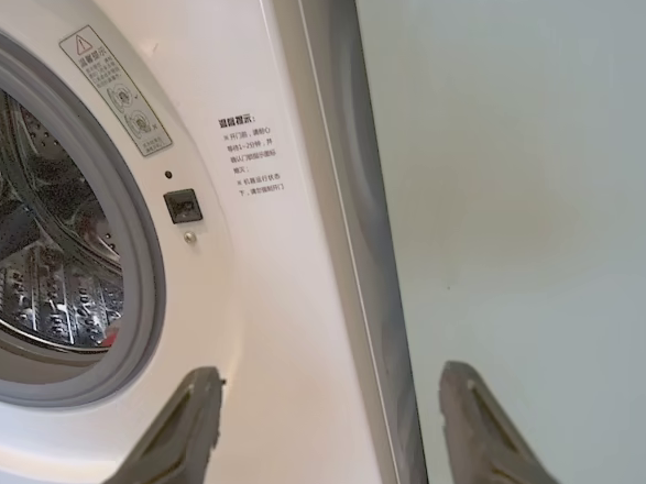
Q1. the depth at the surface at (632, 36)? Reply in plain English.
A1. From where the picture was taken, the surface at (632, 36) is about 10.8 inches away.

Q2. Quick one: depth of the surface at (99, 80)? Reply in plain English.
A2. By my estimate, the surface at (99, 80) is 13.6 inches from the camera.

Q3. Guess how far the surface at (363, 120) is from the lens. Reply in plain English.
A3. The scene depth at the surface at (363, 120) is 12.7 inches.

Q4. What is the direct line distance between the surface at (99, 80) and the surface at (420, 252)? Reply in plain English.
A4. The direct distance between the surface at (99, 80) and the surface at (420, 252) works out to 9.0 inches.

